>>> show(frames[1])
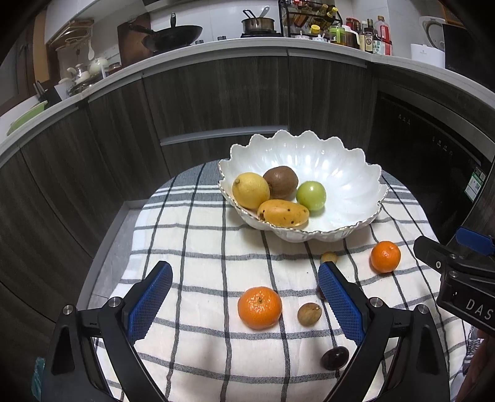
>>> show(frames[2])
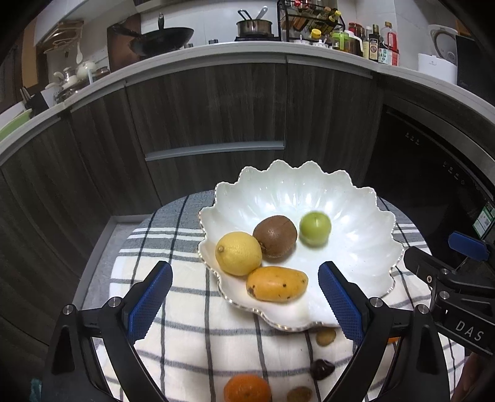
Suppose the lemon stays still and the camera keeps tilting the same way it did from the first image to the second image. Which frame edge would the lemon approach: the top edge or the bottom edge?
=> the bottom edge
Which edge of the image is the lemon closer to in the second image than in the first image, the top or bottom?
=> bottom
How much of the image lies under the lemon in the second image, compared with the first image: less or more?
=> less
